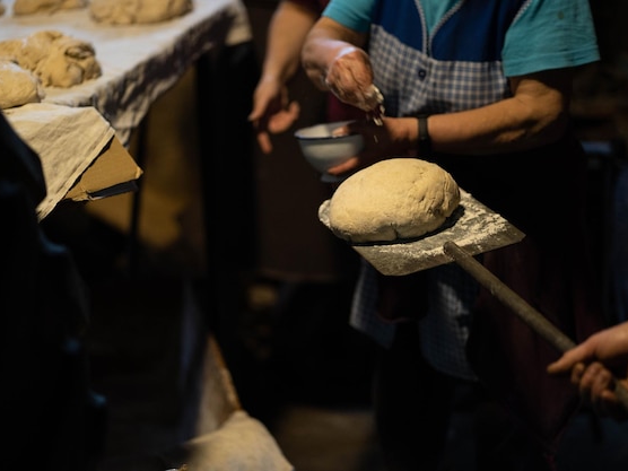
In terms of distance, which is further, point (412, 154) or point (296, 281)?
point (296, 281)

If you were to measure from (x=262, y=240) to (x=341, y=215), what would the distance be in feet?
5.90

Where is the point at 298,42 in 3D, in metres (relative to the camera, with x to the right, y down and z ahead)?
(-0.04, -0.51, 2.39)

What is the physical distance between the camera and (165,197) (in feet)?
12.9

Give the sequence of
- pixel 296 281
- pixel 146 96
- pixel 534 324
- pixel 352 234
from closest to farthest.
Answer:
pixel 534 324, pixel 352 234, pixel 146 96, pixel 296 281

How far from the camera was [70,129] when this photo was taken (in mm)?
1603

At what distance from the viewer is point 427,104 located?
1820 mm

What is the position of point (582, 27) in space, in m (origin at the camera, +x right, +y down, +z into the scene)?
(0.51, -0.40, 1.71)

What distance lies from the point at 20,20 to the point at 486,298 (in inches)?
63.7

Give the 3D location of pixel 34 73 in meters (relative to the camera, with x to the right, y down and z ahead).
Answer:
(-0.61, -0.35, 1.95)

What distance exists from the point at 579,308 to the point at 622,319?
1062 mm

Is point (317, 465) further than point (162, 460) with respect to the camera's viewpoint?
Yes

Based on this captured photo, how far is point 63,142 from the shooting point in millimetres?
1578

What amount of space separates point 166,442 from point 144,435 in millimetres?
100

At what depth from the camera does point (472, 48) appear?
1725 mm

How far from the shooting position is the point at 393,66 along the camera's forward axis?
1.84 metres

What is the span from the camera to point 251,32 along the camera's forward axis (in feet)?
10.7

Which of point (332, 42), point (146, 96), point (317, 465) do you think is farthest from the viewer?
point (317, 465)

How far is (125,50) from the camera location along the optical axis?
231 cm

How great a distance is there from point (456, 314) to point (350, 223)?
20.8 inches

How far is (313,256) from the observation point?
3287mm

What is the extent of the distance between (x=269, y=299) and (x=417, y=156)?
2305mm
